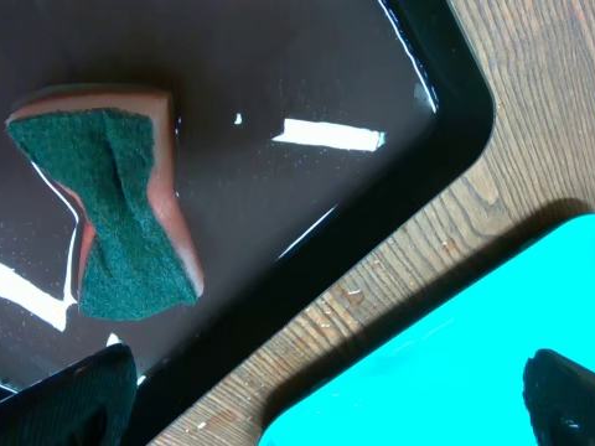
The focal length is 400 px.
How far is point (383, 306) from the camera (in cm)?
26.5
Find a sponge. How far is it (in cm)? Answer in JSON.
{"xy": [99, 146], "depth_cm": 14.1}
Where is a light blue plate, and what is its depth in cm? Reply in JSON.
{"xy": [430, 392], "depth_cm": 31.6}
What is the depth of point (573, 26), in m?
0.223
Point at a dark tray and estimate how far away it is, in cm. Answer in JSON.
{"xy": [361, 63], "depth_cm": 18.8}
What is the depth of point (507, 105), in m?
0.231
